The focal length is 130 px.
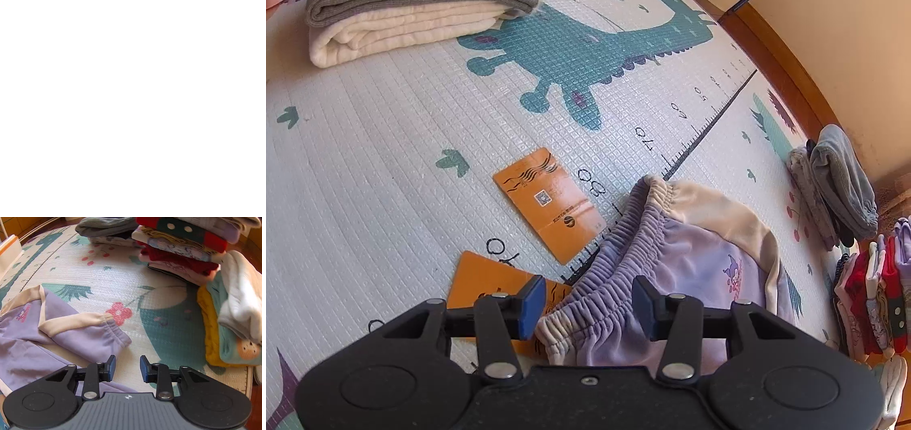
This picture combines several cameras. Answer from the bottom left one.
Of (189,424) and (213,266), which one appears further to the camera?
(213,266)

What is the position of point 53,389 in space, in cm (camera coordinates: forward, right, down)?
(5.2, -4.1, 3.5)

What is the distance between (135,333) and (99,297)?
12.6 cm

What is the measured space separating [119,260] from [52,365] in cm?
35.1

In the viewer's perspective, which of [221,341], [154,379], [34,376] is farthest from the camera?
[34,376]

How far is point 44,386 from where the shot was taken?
0.171 ft

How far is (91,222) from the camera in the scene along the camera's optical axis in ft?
1.05

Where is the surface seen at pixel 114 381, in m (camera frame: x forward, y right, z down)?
(0.207, -0.029, 0.102)

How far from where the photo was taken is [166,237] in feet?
0.73

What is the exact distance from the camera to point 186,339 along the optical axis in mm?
244

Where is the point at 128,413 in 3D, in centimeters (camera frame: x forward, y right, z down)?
(4.4, -0.1, 3.8)

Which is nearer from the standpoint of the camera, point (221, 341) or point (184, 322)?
point (221, 341)

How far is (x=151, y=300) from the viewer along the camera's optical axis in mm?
290

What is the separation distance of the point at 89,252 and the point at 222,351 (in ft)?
1.63

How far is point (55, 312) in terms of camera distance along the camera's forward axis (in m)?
0.26

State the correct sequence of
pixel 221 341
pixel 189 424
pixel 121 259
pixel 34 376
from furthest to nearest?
pixel 121 259 → pixel 34 376 → pixel 221 341 → pixel 189 424

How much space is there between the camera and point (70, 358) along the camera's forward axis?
22.5 centimetres

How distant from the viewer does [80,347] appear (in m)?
0.21

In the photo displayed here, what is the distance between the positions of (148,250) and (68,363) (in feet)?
1.00

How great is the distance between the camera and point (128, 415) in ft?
0.14

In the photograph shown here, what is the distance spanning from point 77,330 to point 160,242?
0.25 meters

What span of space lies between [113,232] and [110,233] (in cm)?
1.2

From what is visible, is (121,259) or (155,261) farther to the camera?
(121,259)
